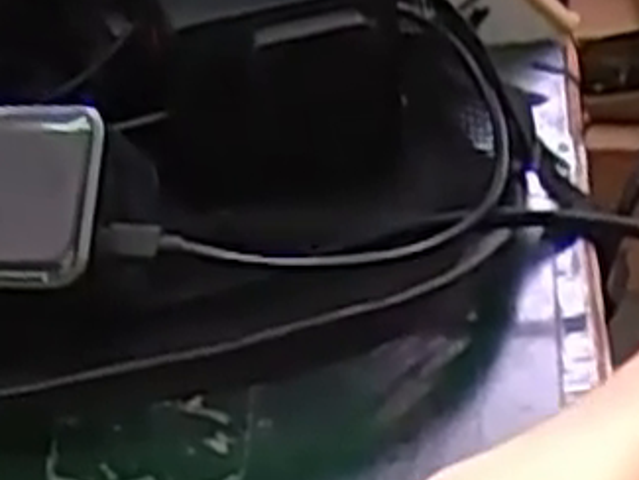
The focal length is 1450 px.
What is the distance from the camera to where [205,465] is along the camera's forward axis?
39.9cm

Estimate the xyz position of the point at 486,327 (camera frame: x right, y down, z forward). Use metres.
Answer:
(0.051, 0.027, 0.448)

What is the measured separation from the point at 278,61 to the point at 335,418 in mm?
117

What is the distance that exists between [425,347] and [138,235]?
0.316 ft

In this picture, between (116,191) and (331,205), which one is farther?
(331,205)

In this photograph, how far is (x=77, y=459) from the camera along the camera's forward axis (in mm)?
399

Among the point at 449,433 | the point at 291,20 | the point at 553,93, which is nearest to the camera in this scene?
the point at 449,433

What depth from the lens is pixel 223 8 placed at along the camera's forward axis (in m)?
0.461

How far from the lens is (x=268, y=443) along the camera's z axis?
40.6 centimetres

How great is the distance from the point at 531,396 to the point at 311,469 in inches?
2.62

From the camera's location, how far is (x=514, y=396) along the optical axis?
0.415 meters

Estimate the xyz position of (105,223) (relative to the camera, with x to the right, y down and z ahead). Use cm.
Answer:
(-6.1, -0.5, 41.2)

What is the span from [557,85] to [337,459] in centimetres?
21.1

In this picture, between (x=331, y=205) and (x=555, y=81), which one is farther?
(x=555, y=81)

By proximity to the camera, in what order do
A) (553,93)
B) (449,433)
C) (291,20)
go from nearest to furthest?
(449,433), (291,20), (553,93)

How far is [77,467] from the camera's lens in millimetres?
397

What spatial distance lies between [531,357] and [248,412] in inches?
3.41

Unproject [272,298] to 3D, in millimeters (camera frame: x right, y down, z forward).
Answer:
(-14, 18, 439)

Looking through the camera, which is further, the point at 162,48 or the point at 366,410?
the point at 162,48

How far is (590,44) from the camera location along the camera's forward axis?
1.560 metres

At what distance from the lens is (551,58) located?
1.868ft

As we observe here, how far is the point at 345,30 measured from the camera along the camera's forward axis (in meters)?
0.460

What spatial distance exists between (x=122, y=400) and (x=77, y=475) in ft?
0.084
